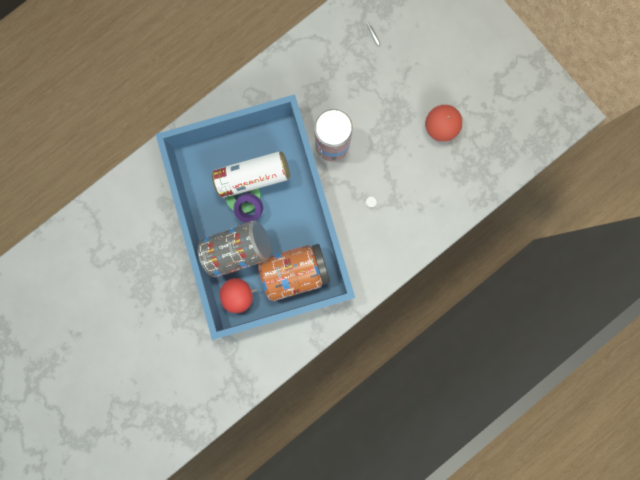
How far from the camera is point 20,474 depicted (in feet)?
3.393

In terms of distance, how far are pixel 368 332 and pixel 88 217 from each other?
104.0 centimetres

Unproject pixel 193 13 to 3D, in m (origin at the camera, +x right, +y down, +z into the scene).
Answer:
(-0.435, -0.779, 1.940)

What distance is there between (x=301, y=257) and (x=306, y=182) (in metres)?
0.165

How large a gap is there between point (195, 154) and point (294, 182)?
19.7 cm

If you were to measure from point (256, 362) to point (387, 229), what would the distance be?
35.0 centimetres

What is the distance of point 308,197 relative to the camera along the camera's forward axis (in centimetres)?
107.2

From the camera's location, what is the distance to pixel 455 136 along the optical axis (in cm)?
104.5

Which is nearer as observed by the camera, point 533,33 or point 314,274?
point 314,274

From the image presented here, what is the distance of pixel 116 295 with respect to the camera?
1.061 meters

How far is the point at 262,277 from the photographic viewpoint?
98.2 cm

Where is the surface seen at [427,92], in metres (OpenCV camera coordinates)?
(0.208, -0.285, 1.091)

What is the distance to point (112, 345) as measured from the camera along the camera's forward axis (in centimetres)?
105.3

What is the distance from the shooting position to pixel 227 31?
1935mm

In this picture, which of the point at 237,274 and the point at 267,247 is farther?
the point at 237,274

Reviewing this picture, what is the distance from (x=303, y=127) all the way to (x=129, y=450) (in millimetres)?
671

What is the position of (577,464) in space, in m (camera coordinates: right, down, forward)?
(0.828, 0.722, 1.813)

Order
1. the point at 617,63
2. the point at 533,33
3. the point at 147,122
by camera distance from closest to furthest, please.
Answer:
the point at 617,63
the point at 533,33
the point at 147,122

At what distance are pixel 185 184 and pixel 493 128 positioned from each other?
0.600m

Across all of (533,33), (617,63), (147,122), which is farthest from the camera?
(147,122)

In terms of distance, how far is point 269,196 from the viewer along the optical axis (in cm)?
107.2

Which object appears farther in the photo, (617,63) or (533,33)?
(533,33)

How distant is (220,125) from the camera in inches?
40.56
